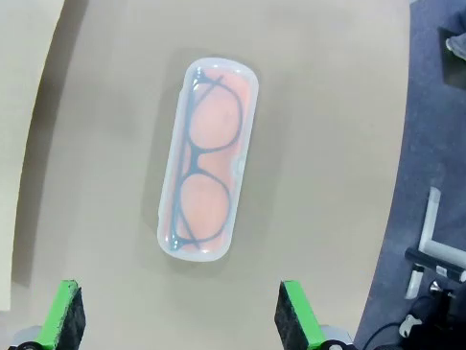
The estimated width of the case is 6.5cm.
Relative to the camera, the case sits at a depth of 29.0cm.
In the real world, the longest dimension of the case is about 17.8cm.
